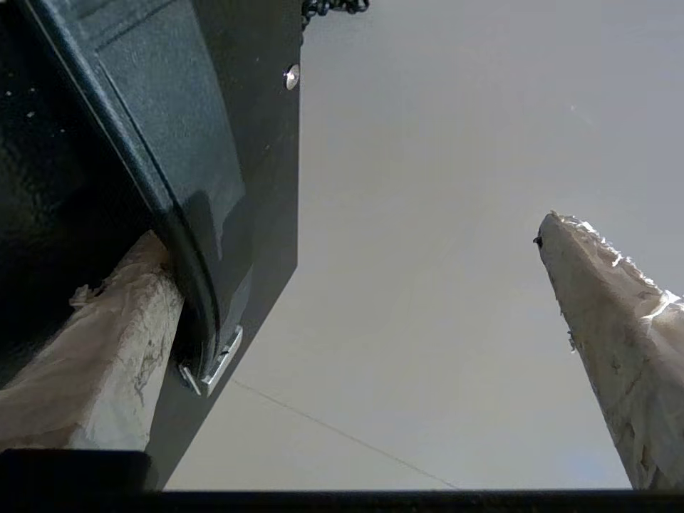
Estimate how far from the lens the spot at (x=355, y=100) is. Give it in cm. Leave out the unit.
39.7
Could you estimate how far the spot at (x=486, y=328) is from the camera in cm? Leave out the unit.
40.0
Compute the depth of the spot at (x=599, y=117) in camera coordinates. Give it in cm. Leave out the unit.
34.8
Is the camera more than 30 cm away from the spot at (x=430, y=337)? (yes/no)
yes
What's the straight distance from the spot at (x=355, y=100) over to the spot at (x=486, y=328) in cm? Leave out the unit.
22.6
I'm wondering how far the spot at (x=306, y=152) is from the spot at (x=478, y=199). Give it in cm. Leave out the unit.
15.7
